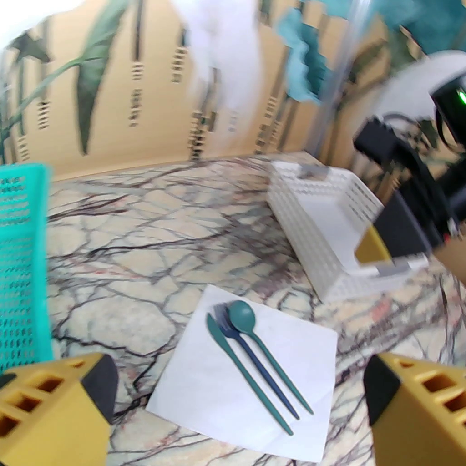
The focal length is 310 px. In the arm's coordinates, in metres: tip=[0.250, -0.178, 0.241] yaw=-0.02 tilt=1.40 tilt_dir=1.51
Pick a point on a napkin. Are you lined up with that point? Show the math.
Napkin: at (296, 351)
Spot straight below the gripper: (182, 454)
Gap right in the picture ≈ 0.137 m
Gap up in the picture ≈ 0.141 m
Picture right, in the arm's axes = (cos(yaw), sin(yaw)) = (cos(-0.02), sin(-0.02)) = (1.000, -0.020)
Picture up, in the arm's axes = (-sin(yaw), cos(yaw)) = (0.020, 1.000)
Move = gap right × picture right + gap up × picture up = 0.137 × (1.000, -0.020) + 0.141 × (0.020, 1.000) = (0.140, 0.138) m
Goal = tip + move = (0.250, -0.178) + (0.140, 0.138) = (0.390, -0.040) m
Length of the move = √(0.140² + 0.138²) = 0.197 m
Lined up (within 0.02 m)? 0.197 ≥ 0.02, so no
